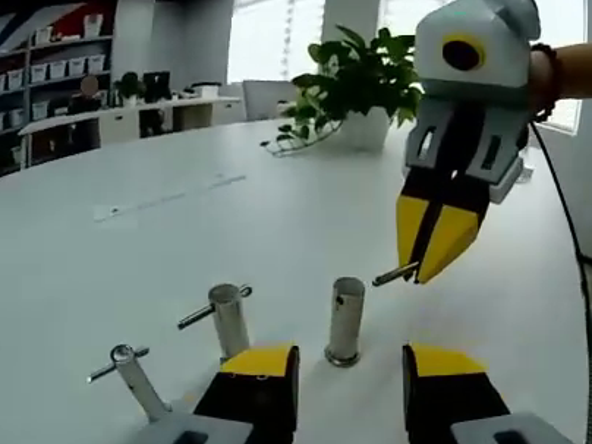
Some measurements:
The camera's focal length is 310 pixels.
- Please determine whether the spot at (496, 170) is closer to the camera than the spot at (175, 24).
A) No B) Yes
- B)
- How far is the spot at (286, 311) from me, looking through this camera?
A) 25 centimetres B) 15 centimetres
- A)
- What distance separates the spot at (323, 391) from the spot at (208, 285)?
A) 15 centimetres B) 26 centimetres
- A)
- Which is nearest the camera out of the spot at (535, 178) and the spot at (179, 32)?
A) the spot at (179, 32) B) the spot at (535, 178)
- B)
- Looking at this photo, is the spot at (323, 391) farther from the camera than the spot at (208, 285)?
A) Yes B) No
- B)
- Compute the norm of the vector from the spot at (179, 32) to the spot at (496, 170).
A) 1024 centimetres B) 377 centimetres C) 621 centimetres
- C)
